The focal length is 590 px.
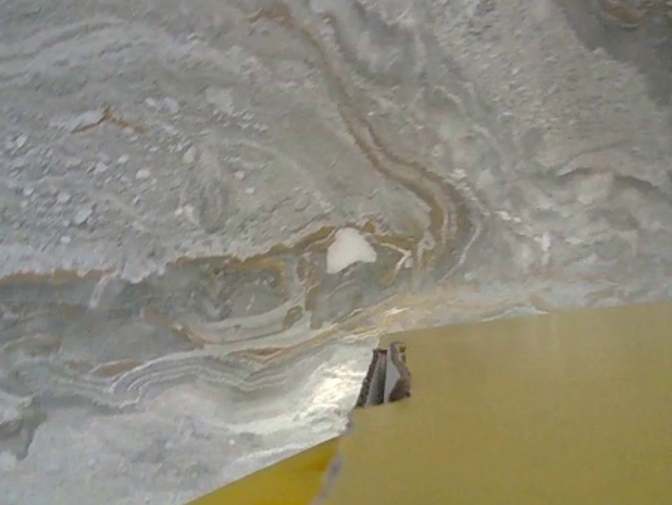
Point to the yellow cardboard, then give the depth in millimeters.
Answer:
(602, 454), 72 millimeters

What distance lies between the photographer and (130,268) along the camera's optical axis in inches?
7.88

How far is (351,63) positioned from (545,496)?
0.174 metres

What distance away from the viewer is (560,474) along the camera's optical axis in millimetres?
69

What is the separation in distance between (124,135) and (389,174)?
0.319 feet

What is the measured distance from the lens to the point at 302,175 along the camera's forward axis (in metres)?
0.215

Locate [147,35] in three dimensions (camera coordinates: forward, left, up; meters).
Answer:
(0.180, 0.057, 0.066)

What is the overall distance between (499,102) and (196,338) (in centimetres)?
15.4

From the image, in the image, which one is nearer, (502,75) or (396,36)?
(396,36)

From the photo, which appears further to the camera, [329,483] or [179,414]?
[179,414]

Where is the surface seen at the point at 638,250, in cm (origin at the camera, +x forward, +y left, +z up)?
(30.8, -16.4, 0.1)

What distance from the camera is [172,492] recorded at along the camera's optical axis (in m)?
0.234

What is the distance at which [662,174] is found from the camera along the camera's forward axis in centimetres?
29.7

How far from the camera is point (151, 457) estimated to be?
22.5 centimetres

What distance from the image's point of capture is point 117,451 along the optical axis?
0.718 ft

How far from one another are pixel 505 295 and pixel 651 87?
0.408 feet

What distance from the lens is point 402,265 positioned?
246 millimetres
